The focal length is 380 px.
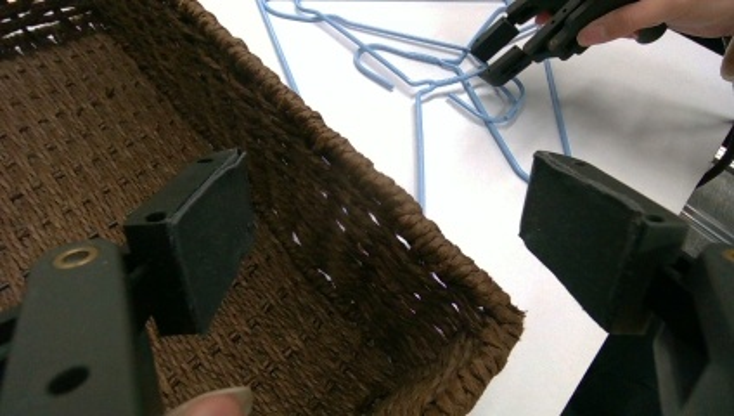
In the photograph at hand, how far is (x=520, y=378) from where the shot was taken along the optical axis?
0.213 m

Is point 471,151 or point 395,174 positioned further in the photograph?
point 471,151

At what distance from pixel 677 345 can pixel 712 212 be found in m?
1.478

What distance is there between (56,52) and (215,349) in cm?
26.5

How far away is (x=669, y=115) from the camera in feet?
1.226

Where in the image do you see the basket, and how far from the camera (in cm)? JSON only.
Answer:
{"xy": [364, 215], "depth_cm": 13.8}

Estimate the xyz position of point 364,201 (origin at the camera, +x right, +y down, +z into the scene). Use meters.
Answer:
(0.000, -0.002, 0.133)

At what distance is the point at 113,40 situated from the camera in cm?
29.9

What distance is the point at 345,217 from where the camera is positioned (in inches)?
5.92

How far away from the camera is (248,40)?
0.335 meters

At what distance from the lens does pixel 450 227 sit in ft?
0.860

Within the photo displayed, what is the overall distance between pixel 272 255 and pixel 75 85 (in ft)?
0.659

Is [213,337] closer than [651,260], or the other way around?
[651,260]

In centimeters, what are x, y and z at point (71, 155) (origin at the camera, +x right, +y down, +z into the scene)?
(-19.0, -3.4, 24.1)

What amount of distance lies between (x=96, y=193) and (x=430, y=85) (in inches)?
10.62

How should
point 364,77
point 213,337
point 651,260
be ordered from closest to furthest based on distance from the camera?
point 651,260 < point 213,337 < point 364,77

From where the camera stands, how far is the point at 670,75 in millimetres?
412

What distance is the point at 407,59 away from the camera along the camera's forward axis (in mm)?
356
